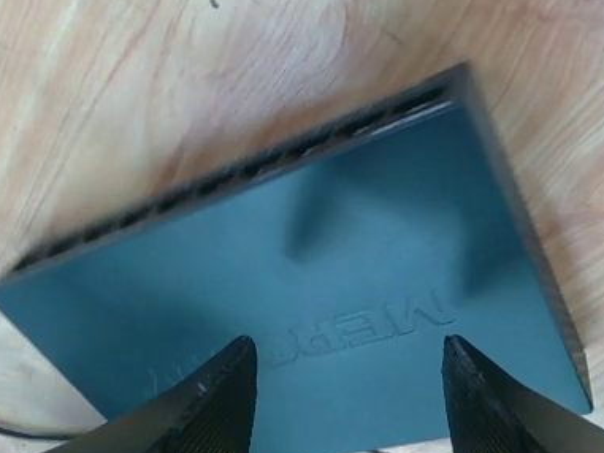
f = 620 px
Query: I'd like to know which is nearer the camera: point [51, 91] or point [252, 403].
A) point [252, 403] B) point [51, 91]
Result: A)
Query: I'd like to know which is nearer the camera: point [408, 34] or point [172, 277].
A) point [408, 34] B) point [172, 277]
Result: A)
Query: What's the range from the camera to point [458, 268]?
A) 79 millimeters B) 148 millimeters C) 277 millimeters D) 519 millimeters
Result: B)
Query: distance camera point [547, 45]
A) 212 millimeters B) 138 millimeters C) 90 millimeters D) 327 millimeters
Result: B)
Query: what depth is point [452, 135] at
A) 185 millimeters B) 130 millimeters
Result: B)
